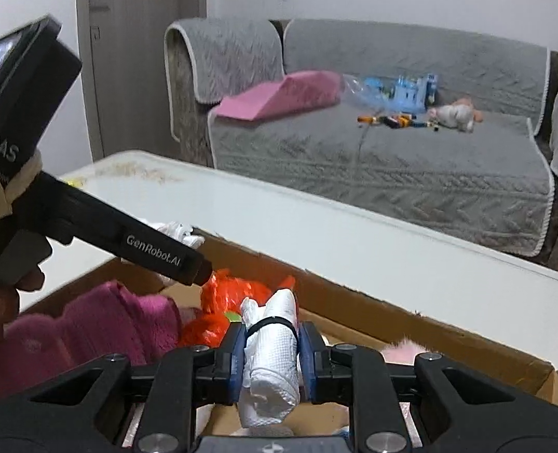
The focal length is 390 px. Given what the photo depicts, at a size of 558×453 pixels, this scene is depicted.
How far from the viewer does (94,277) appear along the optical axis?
0.898ft

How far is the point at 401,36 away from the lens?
1396 mm

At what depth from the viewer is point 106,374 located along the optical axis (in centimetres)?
7.8

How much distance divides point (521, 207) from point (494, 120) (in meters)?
0.51

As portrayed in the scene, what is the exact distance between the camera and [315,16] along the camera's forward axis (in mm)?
1646

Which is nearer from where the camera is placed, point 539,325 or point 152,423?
point 152,423

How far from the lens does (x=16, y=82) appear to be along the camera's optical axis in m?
0.11

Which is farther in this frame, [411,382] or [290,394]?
[290,394]

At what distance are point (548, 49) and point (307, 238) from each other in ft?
4.66

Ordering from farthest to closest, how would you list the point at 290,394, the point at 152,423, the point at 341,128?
1. the point at 341,128
2. the point at 290,394
3. the point at 152,423

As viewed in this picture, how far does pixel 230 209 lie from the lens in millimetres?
479

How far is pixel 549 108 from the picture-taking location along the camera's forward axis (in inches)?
44.57

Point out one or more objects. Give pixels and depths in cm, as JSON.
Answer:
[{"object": "magenta fluffy cloth", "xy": [93, 329], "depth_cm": 19.4}]

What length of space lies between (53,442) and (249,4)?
6.950 feet

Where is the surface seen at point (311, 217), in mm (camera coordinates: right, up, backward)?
(39, 11, -463)

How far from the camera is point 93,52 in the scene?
59.16 inches

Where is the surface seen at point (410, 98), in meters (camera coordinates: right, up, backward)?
(0.483, 0.474, -1.316)

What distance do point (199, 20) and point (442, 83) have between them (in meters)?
0.97
